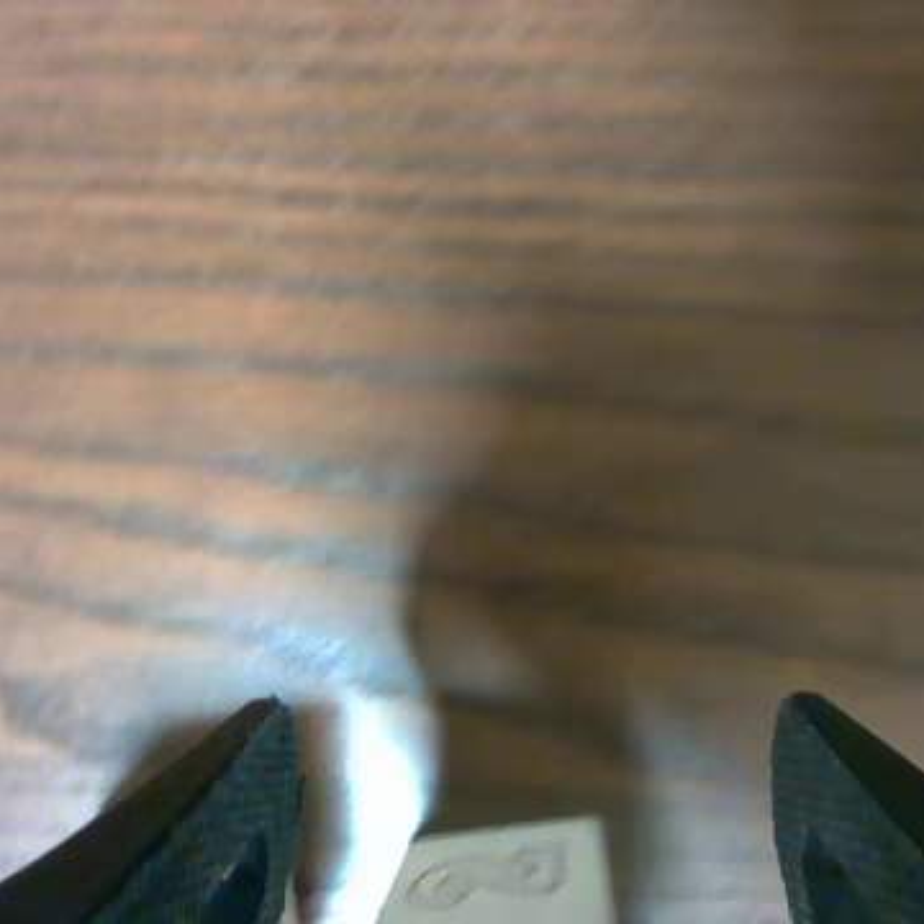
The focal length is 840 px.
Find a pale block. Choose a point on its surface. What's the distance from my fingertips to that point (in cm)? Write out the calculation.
Where the fingertips would meet: at (521, 764), depth ≈ 9.5 cm
Pale block: at (509, 871), depth ≈ 12.2 cm
Forward = object depth − fingertip depth = 12.2 − 9.5 = 2.7 cm
Right of the fingertips ≈ -0.2 cm
Down from the fingertips ≈ 2.6 cm
Distance = √(forward² + right² + down²) = √(2.7² + (-0.2)² + 2.6²) = 3.8 cm
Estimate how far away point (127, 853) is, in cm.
6.3
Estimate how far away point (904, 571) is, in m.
0.119
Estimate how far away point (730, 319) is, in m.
0.122
